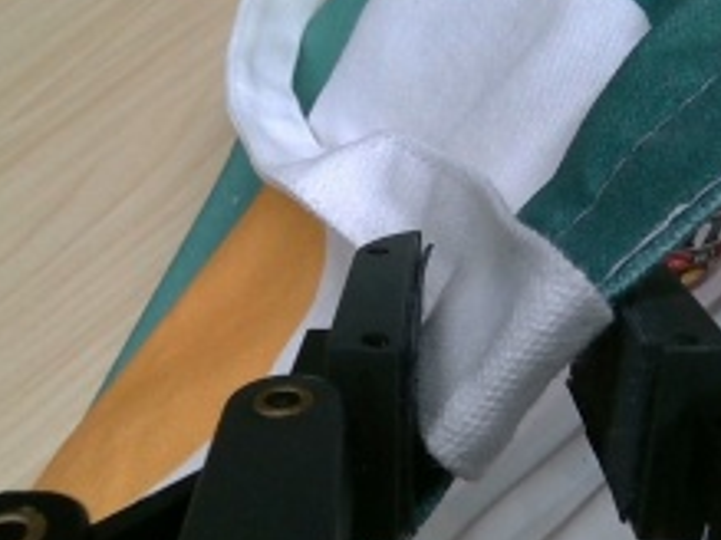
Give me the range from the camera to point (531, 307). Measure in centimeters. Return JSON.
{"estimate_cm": 8.8}
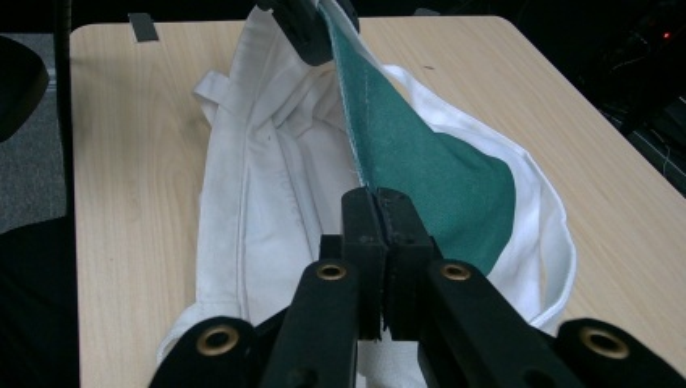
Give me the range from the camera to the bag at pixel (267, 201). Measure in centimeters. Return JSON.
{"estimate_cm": 26.7}
